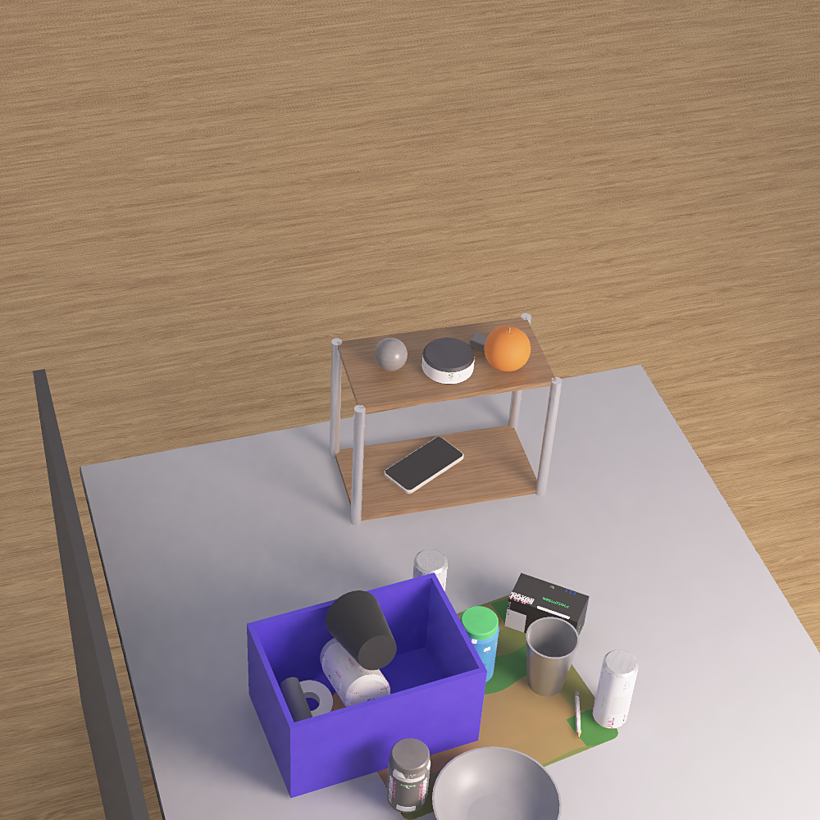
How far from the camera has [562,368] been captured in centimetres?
415.8

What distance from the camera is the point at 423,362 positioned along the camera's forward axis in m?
2.695

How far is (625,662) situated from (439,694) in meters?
0.290

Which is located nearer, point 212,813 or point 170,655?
point 212,813

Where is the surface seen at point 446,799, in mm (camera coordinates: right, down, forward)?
(53, 566, 2397)

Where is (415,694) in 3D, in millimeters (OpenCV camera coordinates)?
(8, 407, 2356)

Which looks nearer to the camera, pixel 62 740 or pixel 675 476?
pixel 675 476

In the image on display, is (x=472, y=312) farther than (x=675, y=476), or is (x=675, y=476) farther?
(x=472, y=312)

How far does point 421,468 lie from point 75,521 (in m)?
0.672

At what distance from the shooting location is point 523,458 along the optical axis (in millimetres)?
2939

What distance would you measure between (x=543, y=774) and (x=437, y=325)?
6.544ft

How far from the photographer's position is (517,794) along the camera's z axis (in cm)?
242.7

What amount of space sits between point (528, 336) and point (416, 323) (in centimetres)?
148.5

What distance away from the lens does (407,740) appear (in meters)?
2.359

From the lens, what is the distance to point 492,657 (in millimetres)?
2540

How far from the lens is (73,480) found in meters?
3.794

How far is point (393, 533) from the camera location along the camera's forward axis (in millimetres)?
2806
